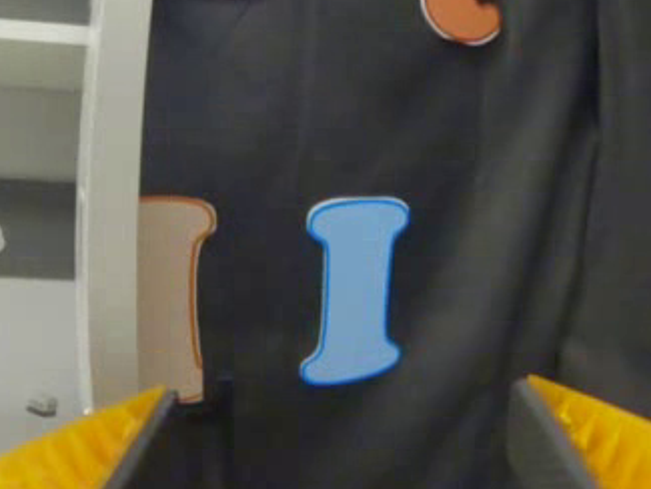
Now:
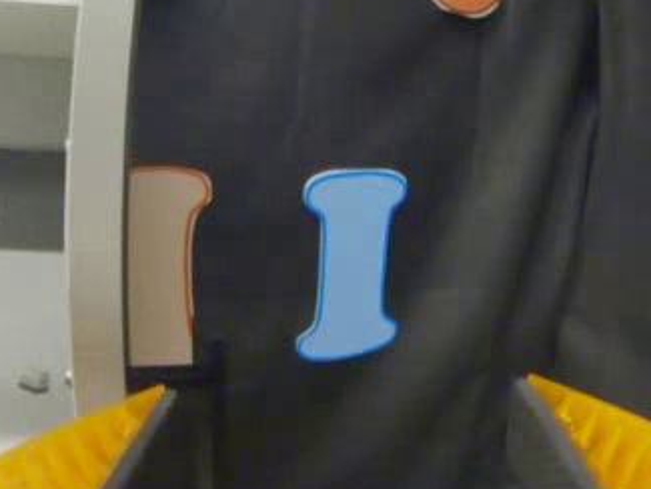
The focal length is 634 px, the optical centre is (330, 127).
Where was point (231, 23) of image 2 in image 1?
[234, 53]
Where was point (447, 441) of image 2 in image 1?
[451, 463]
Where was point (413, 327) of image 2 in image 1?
[416, 351]
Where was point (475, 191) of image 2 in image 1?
[478, 217]
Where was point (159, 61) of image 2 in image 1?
[163, 90]
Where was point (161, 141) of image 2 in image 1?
[167, 171]
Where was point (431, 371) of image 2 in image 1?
[434, 394]
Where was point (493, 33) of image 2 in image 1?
[494, 60]
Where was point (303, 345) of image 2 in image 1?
[307, 370]
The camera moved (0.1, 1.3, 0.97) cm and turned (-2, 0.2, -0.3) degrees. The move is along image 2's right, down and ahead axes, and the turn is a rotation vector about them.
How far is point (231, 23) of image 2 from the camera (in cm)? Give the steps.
Match in image 1: (234, 53)
Lens distortion: too large to triangulate
Depth ~ 78.7 cm
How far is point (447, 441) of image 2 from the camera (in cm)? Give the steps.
Match in image 1: (451, 463)
Lens distortion: too large to triangulate
Depth ~ 91.9 cm
